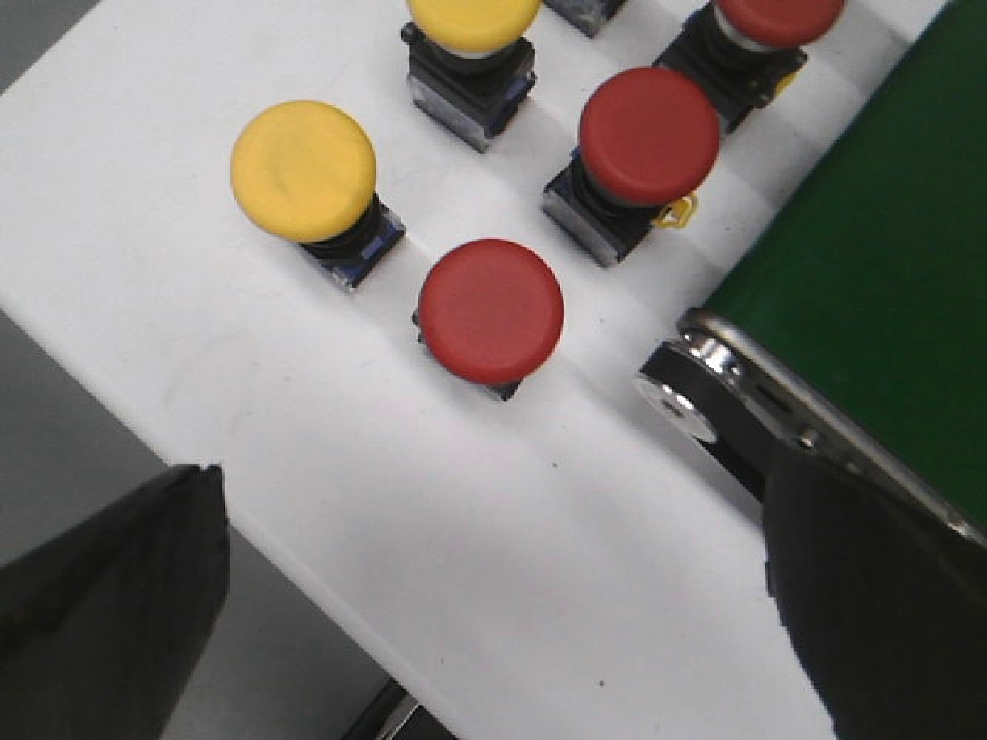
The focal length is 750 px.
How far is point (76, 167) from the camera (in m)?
0.271
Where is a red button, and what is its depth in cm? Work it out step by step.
Pixel: (491, 309)
Edges: (440, 363), (542, 260)
Apparent size = √((542 - 440)² + (363 - 260)²) = 145 px
Physical size ≈ 3.8 cm
Distance = focal length × physical size / apparent size = 750 × 3.8 / 145 = 19.7 cm
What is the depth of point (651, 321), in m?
0.270
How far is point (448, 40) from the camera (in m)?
0.207
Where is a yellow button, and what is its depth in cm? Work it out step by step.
Pixel: (303, 165)
Edges: (232, 171), (375, 171)
Apparent size = 375 - 232 = 143 px
Physical size ≈ 3.7 cm
Distance = focal length × physical size / apparent size = 750 × 3.7 / 143 = 19.4 cm
